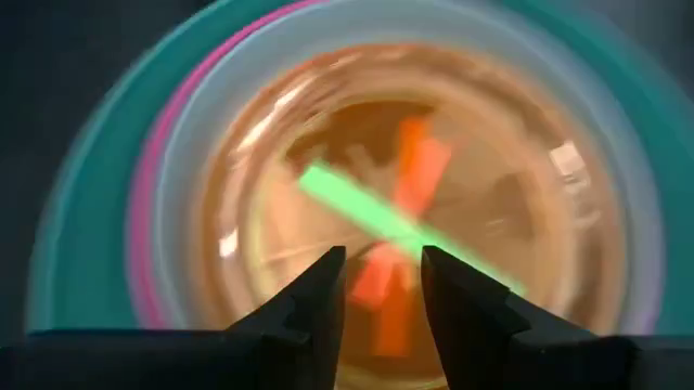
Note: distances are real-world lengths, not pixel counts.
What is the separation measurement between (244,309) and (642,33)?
0.262 metres

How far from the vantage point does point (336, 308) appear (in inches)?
3.17

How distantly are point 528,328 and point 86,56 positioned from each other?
0.734 ft

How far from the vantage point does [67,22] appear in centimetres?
18.1

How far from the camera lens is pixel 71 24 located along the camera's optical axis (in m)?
0.180

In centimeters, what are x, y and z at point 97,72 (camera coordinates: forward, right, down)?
(17.6, -12.8, -6.4)

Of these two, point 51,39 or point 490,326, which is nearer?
point 490,326

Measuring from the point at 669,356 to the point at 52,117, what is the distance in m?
0.228

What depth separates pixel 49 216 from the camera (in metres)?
0.156

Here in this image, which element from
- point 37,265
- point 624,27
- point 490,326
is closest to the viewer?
point 490,326

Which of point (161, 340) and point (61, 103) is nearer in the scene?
point (161, 340)

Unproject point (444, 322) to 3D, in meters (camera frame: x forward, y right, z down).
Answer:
(0.086, 0.023, 0.030)

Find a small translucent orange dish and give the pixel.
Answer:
(412, 163)

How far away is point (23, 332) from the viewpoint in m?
0.145

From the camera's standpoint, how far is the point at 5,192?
15.9 centimetres

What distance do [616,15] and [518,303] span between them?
0.221 metres

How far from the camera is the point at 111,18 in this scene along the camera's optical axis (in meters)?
0.183

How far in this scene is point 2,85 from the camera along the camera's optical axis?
0.171 meters
